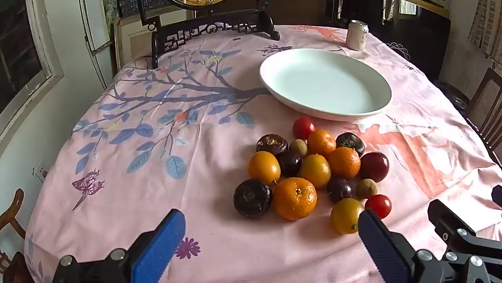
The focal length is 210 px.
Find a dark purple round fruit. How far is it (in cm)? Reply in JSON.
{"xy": [252, 196], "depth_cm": 21.1}
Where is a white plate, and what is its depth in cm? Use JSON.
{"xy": [319, 83], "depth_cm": 39.9}
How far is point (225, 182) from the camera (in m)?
0.246
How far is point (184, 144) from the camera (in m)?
0.286
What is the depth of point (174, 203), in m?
0.223
